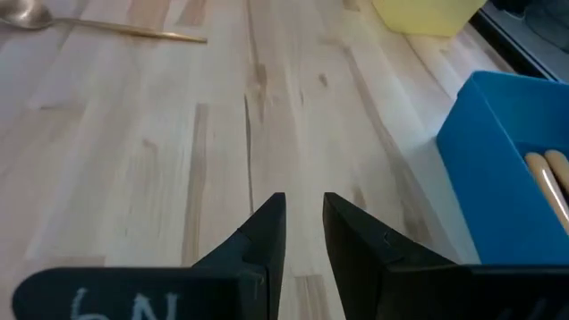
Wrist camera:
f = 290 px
Query: Estimate depth: the surface at x=36, y=191. No need to be exact.
Result: 188 mm
Query: Estimate depth: the surface at x=131, y=55. No need to be exact.
Result: 284 mm
Query: Quick one: depth of the surface at x=240, y=13? No need to be exact.
Result: 366 mm
Query: Which one is deeper in the image, the surface at x=388, y=174 or the surface at x=95, y=231?
Result: The surface at x=388, y=174
Query: Between the surface at x=240, y=13 and the surface at x=95, y=231, what's the distance? No need to be exact.
Result: 304 mm
Query: Report the depth value at the surface at x=451, y=147. No need to be exact.
Result: 252 mm
Query: Estimate depth: the surface at x=430, y=158. No need to be exact.
Result: 263 mm
